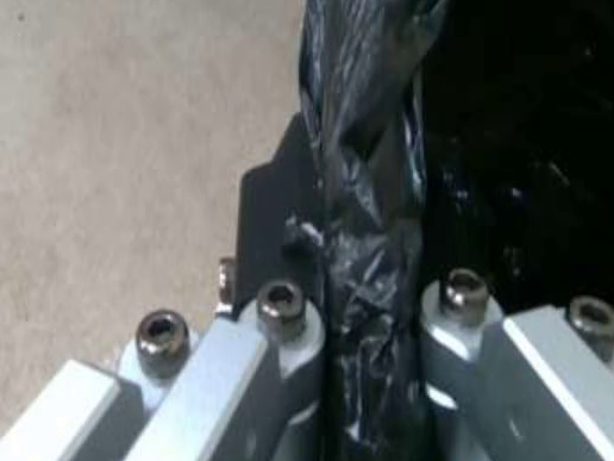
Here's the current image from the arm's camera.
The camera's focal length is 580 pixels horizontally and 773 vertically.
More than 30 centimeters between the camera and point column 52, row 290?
yes
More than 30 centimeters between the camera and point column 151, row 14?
yes
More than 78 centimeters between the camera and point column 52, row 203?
no
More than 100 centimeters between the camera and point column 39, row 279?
no
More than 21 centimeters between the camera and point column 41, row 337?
yes
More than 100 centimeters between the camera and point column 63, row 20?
no
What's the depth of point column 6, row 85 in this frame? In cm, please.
64.8 centimeters
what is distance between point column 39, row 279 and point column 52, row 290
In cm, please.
1.9 centimeters
